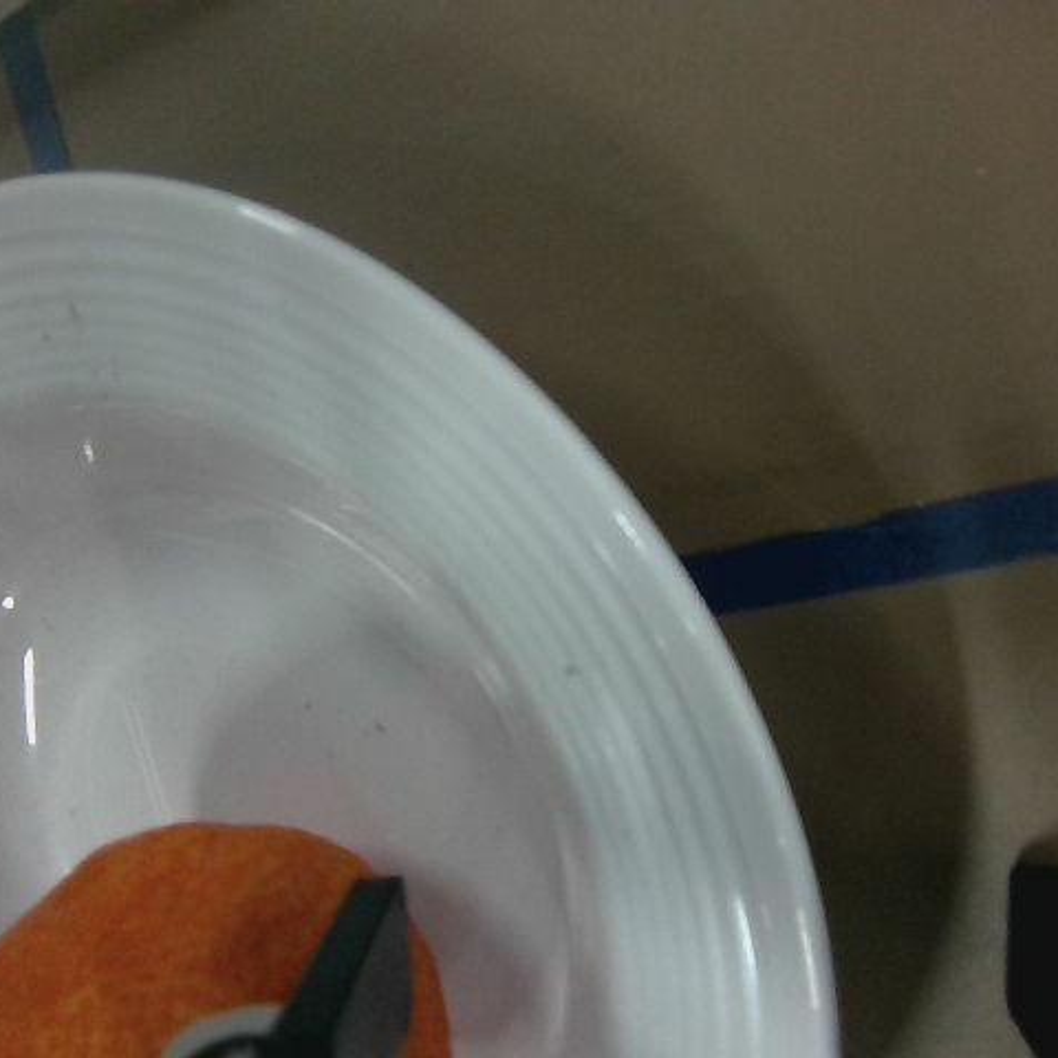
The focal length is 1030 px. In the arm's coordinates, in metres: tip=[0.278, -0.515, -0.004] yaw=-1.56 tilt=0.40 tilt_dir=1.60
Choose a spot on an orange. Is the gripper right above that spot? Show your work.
Orange: at (181, 959)
Going straight down, the gripper lands at: (699, 898)
Gap right in the picture ≈ -0.053 m
Gap up in the picture ≈ 0.007 m, ignoring height (the point only appears below the landing spot because of the viewpoint)
Picture right, in the arm's axes = (cos(yaw), sin(yaw)) = (cos(-1.56), sin(-1.56)) = (0.011, -1.000)
Picture up, in the arm's axes = (-sin(yaw), cos(yaw)) = (1.000, 0.011)
Move = gap right × picture right + gap up × picture up = -0.053 × (0.011, -1.000) + 0.007 × (1.000, 0.011) = (0.006, 0.053) m
Goal = tip + move = (0.278, -0.515) + (0.006, 0.053) = (0.284, -0.462) m
Distance to move = √(0.006² + 0.053²) = 0.053 m
Lined up (within 0.02 m)? 0.053 ≥ 0.02, so no
